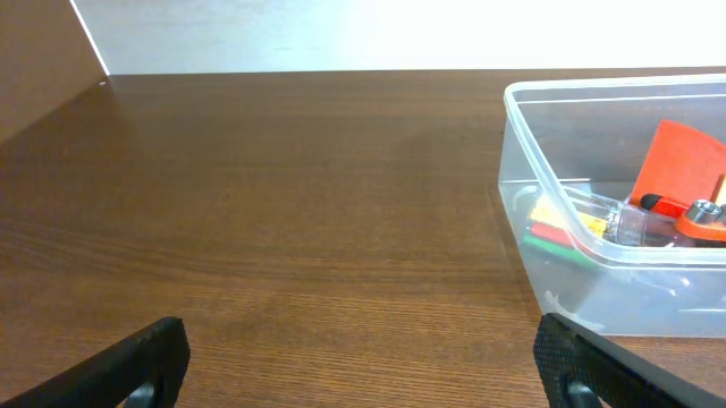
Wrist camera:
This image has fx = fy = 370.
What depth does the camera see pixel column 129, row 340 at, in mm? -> 77
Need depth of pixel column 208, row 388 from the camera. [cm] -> 23.3
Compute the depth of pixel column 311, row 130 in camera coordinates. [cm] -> 46.4
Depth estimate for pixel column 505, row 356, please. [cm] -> 23.6
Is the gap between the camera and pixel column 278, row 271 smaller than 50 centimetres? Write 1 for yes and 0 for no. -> 1
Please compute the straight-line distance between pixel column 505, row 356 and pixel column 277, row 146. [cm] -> 32.9
